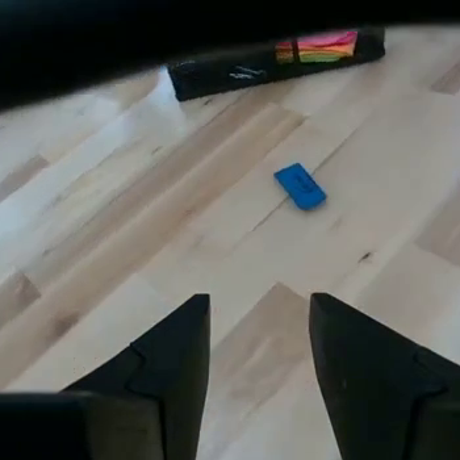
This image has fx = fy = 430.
Determine if the end effector, advanced 12cm along its pointing direction, would still be short of the blue eraser.
a: Yes
b: No
a
Compute the lateral displacement of the blue eraser from the center of the fingertips.
a: right 4.3cm
b: left 4.3cm
a
